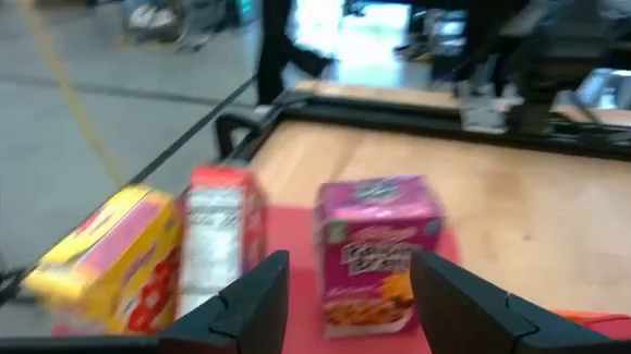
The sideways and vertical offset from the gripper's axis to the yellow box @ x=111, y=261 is 11.4 centimetres to the left and 3.6 centimetres down.
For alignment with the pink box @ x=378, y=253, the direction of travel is right.
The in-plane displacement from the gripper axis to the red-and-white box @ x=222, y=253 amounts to 6.7 centimetres to the left and 4.9 centimetres down.
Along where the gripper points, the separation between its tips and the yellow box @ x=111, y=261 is 6.0 centimetres.
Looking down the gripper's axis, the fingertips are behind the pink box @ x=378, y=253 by 9.9 centimetres.
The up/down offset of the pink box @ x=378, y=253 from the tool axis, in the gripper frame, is 5.1 centimetres down.
